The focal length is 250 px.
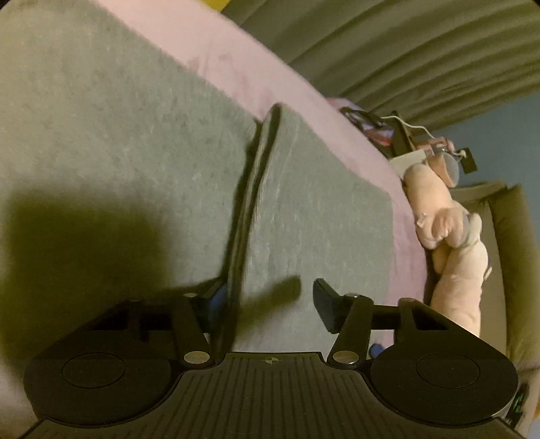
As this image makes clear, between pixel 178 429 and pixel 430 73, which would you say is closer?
pixel 178 429

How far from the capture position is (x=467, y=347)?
5.3cm

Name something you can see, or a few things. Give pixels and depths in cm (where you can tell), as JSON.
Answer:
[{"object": "pink plush toy", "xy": [449, 232], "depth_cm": 56.5}, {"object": "pink bed cover", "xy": [236, 57]}]

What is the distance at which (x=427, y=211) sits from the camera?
0.59 meters

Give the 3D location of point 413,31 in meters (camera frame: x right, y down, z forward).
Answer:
(0.622, -0.866, 0.767)

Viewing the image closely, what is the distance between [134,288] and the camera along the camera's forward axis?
0.10m

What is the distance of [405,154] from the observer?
1128mm

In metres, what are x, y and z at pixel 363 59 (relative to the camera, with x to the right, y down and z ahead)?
(0.412, -0.773, 0.965)

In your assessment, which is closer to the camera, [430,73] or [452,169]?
[452,169]

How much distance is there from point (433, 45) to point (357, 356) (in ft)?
4.50

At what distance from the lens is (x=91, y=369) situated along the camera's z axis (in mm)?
45

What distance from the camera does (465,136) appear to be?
1.19m

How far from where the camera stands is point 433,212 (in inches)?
23.27

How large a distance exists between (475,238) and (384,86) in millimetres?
973

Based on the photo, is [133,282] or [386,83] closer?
[133,282]

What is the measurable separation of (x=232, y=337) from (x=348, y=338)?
0.07 metres

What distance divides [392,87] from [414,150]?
1.205ft

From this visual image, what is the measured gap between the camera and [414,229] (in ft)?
1.98
